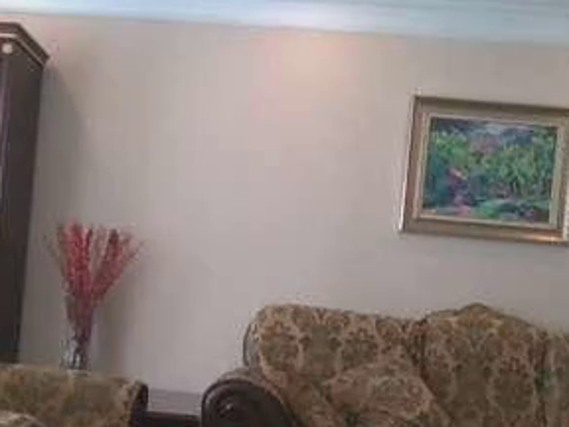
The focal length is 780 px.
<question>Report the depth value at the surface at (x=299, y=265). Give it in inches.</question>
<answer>145.9 inches</answer>
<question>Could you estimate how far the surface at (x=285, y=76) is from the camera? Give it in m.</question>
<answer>3.837 meters</answer>
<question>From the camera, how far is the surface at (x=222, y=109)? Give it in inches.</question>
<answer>150.4 inches</answer>
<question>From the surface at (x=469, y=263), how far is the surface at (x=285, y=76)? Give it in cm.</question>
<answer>124.6 centimeters</answer>
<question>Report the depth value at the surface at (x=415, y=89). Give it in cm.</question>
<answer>381.6 centimeters</answer>
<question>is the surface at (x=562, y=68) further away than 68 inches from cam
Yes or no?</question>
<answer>Yes</answer>
